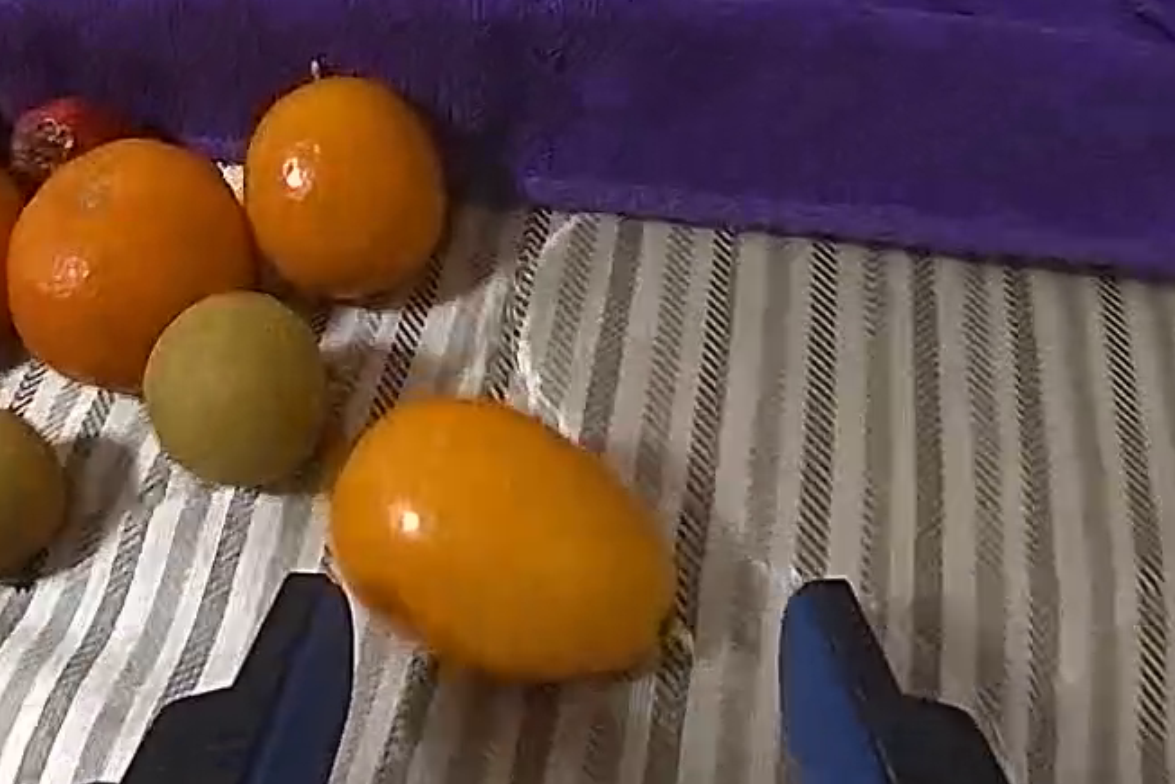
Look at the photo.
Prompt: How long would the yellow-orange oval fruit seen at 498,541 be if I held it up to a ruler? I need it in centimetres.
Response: around 4.2 cm

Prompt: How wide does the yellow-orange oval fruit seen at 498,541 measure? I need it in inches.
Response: It measures about 1.2 in.

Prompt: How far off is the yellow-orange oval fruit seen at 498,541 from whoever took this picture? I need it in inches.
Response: Maybe 4.8 in.

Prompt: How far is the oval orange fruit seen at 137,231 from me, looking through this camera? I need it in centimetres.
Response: Somewhere near 15.3 cm.

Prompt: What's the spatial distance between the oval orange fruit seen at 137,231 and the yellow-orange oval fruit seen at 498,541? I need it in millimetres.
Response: Just about 74 mm.

